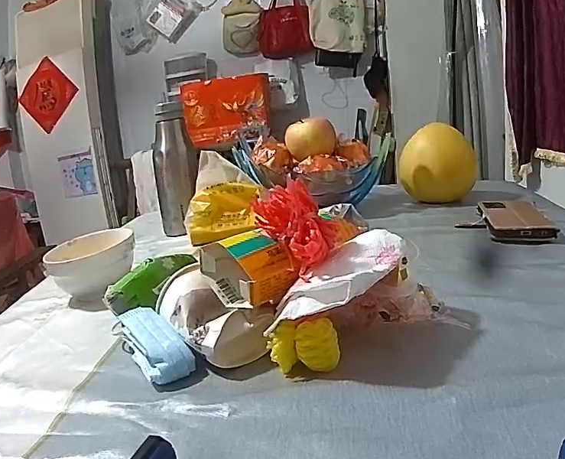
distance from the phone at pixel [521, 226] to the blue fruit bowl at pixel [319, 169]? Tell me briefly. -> Just about 0.309 m.
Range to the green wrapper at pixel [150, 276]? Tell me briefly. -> 0.410 m, roughly.
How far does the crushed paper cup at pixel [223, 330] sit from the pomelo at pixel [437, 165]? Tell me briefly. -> About 0.500 m, straight-line.
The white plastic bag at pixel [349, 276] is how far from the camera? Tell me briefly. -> I'd estimate 0.289 m.
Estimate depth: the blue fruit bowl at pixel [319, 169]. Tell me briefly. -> Roughly 0.700 m from the viewpoint.
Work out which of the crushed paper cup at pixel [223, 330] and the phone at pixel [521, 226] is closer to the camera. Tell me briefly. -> The crushed paper cup is the nearer one.
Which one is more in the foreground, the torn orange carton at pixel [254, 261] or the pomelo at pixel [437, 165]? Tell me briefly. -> The torn orange carton, by the look of it.
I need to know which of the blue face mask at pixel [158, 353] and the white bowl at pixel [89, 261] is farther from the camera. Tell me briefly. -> It would be the white bowl.
